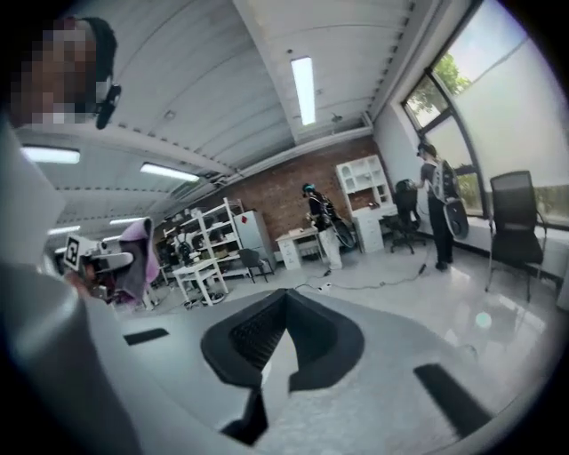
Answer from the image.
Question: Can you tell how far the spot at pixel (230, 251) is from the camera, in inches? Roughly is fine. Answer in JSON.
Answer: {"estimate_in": 145}

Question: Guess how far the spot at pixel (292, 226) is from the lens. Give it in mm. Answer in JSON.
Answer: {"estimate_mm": 3391}

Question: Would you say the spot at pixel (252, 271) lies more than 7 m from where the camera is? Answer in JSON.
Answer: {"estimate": false}

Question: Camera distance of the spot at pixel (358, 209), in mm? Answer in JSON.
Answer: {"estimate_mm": 2962}

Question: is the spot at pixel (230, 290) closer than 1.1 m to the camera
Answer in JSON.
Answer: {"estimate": false}

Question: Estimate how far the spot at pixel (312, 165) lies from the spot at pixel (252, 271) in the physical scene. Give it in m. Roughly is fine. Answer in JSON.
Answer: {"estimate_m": 3.02}

